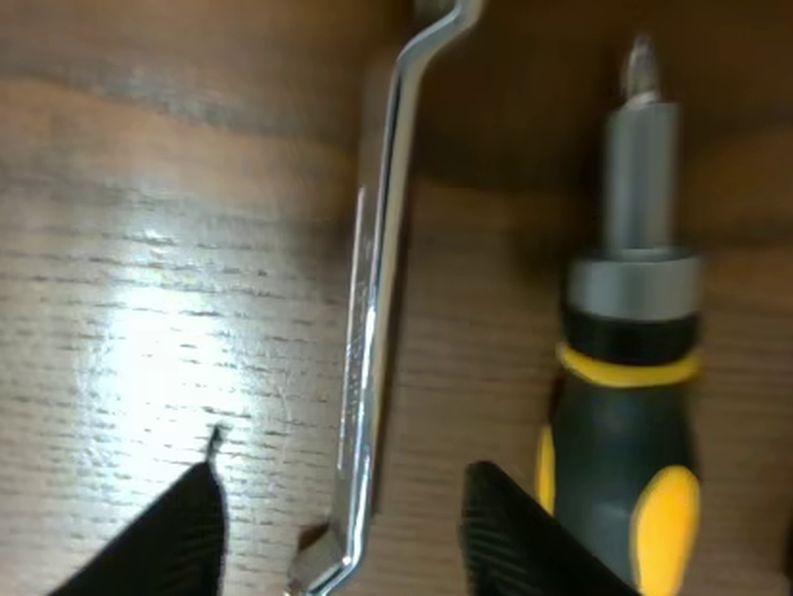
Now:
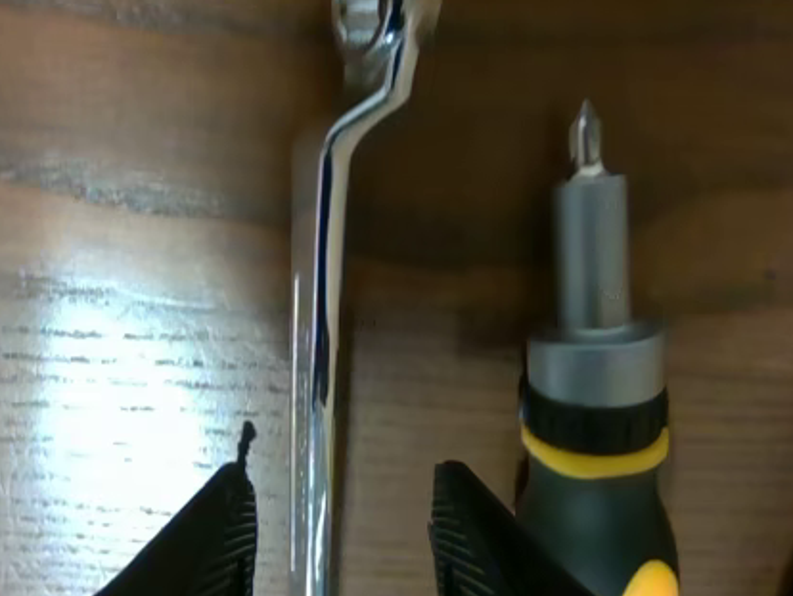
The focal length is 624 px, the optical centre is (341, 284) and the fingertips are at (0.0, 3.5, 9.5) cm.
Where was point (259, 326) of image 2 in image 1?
[321, 240]
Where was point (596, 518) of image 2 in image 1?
[624, 422]
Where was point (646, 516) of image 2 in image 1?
[671, 424]
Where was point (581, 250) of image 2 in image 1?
[628, 173]
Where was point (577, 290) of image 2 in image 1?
[622, 211]
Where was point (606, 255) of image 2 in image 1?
[651, 179]
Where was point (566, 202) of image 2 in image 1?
[616, 127]
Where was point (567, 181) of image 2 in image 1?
[619, 107]
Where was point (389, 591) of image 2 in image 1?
[425, 497]
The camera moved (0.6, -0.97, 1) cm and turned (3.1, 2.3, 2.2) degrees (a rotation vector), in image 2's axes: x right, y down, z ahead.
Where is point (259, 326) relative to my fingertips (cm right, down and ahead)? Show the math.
In image 1: (321, 240)
Lens distortion: small
Corrected for the turn = (321, 240) rotated by (-3.1, -2.3, -2.2) degrees = (295, 275)
Shift in y = 275 - 326 = -51 px
Pixels from centre = 275 - 284 = -9 px
Depth = (focal length × move down - pixels from centre × move ahead) / shift = (624 × (-0.97) - (-9) × 1) / (-51) = (-605.28 - (-9)) / (-51) = -596.28 / (-51) = 11.7 cm
Right of the camera = (x - centre x) × depth / focal length = (259 - 341) × 11.7 / 624 = -1.5 cm
Down from the camera = (y - centre y) × depth / focal length = (326 - 284) × 11.7 / 624 = 0.8 cm
Offset = (right, down, depth) - fingertips = (-1.5, 0.8, 11.7) - (0.0, 3.5, 9.5) = (-1.5, -2.7, 2.2) cm
Between the fingers? no
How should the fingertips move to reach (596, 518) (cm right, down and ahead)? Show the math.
In image 1: (624, 422)
Lens distortion: small
Corrected for the turn = (624, 422) rotated by (-3.1, -2.3, -2.2) degrees = (603, 445)
Shift in y = 445 - 518 = -73 px
Pixels from centre = 445 - 284 = 161 px
Depth = (focal length × move down - pixels from centre × move ahead) / shift = (624 × (-0.97) - 161 × 1) / (-73) = (-605.28 - 161) / (-73) = -766.28 / (-73) = 10.5 cm
Right of the camera = (x - centre x) × depth / focal length = (596 - 341) × 10.5 / 624 = 4.3 cm
Down from the camera = (y - centre y) × depth / focal length = (518 - 284) × 10.5 / 624 = 3.9 cm
Offset = (right, down, depth) - fingertips = (4.3, 3.9, 10.5) - (0.0, 3.5, 9.5) = (4.3, 0.4, 1.0) cm
Between the fingers? maybe
